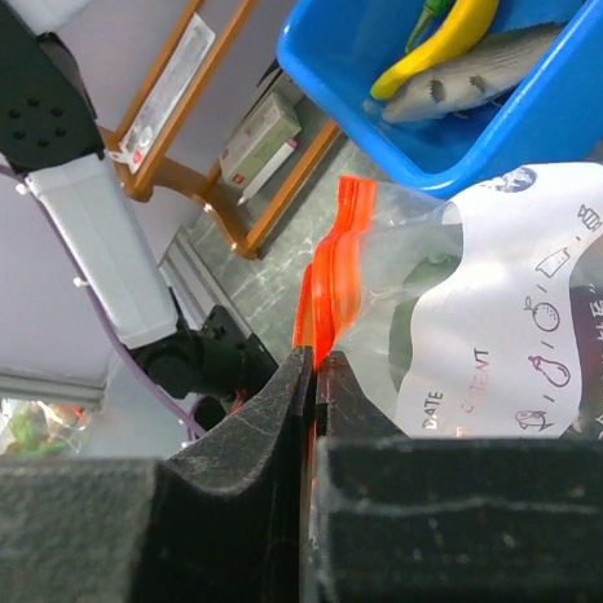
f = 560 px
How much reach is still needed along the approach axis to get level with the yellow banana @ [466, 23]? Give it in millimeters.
Approximately 422 millimeters
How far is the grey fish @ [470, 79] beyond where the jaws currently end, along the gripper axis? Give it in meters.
Approximately 0.349 meters
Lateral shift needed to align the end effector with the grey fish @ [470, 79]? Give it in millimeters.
Right: 111 millimeters
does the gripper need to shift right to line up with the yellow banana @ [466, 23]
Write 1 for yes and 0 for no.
1
